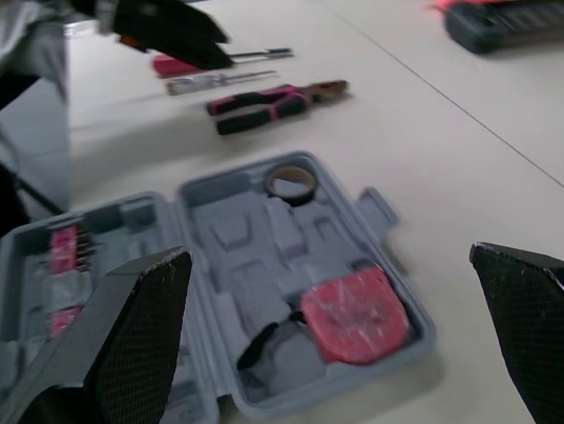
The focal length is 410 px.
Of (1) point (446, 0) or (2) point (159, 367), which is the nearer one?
(2) point (159, 367)

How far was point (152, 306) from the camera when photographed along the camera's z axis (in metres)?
0.077

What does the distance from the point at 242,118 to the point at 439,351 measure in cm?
28.2

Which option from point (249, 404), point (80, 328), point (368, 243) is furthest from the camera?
point (368, 243)

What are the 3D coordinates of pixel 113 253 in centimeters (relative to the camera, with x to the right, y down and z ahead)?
(-12.4, 3.0, 30.7)

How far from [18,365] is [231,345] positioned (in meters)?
0.126

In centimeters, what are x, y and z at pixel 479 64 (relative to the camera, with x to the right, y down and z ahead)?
(23.9, -17.8, 49.4)

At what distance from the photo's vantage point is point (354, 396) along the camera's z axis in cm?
22.3

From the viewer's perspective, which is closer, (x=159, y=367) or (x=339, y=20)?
(x=159, y=367)

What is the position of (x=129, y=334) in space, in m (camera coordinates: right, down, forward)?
(-0.025, 0.020, 0.067)

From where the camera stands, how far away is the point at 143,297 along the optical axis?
0.073 metres

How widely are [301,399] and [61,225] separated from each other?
0.224 m

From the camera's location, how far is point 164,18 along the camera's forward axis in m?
0.359

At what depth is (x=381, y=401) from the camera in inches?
8.66

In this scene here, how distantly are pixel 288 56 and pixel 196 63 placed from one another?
0.567ft

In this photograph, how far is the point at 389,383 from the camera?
0.744 feet

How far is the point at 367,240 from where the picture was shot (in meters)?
0.283

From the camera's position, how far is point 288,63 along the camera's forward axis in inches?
20.38

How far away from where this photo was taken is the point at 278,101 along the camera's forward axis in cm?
43.0

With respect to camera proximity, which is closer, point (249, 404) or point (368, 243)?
point (249, 404)

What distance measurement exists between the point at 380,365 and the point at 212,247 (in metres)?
0.145

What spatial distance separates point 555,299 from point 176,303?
0.074m

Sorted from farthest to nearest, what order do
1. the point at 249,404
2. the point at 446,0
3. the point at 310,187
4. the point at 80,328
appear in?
the point at 446,0
the point at 310,187
the point at 249,404
the point at 80,328
